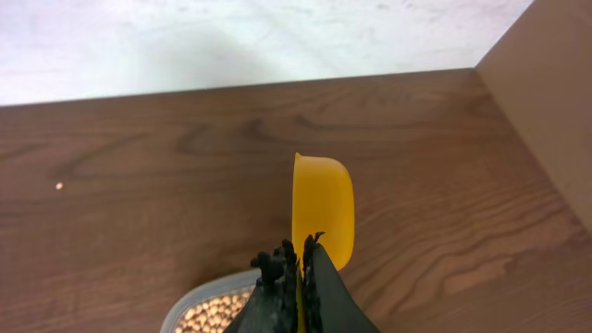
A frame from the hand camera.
<question>How far apart are the point at (x=161, y=74) and the point at (x=302, y=85) in real space, point to point (centimetres)? A rough figure will do.</question>
<answer>About 21 cm, straight-line.</answer>
<question>quick check: the point at (x=161, y=74) or the point at (x=413, y=64) closer to cam?</question>
<answer>The nearer one is the point at (x=161, y=74).</answer>
<question>closest to cam between the point at (x=90, y=184) and the point at (x=405, y=211)?</question>
<answer>The point at (x=90, y=184) is in front.</answer>
<question>Which object, the point at (x=302, y=85) or the point at (x=149, y=185), has more distance to the camera?</question>
<answer>The point at (x=302, y=85), by depth.</answer>
<question>How far is the point at (x=413, y=64) to the point at (x=149, y=185) (centimetres)? A rough figure will do.</question>
<answer>47 cm</answer>
<question>How far into the scene is the point at (x=513, y=289), counting from the camera (centimetres)? A rough figure will do.</question>
<answer>The depth is 38 cm.</answer>
